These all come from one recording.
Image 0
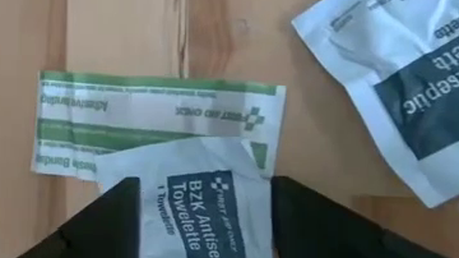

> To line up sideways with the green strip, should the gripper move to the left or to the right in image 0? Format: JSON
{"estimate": "left"}
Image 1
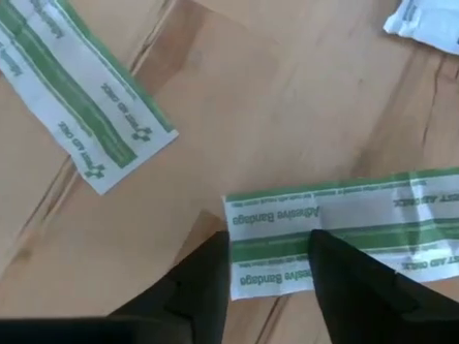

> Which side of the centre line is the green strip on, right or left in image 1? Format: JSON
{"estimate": "left"}
